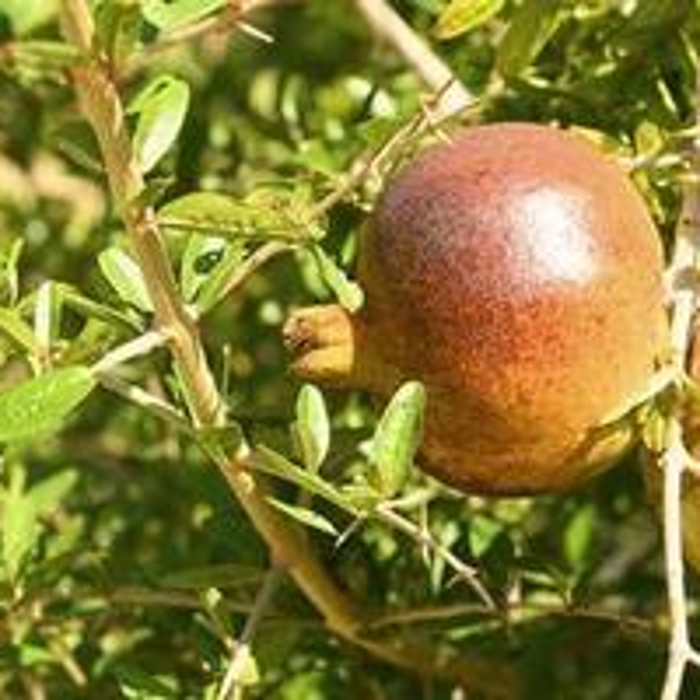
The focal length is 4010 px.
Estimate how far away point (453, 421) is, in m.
0.866
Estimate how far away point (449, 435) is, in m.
0.869
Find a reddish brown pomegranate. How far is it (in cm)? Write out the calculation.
Position in the image: (502, 309)
Endpoints: (488, 495), (519, 124)
Apparent span = sqrt((519 - 488)^2 + (495 - 124)^2) = 372 px
Physical span ≈ 8.0 cm
Distance from the camera = focal length * physical span / apparent span = 4010 * 8.0 / 372 = 86.2 cm
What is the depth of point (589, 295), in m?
0.851
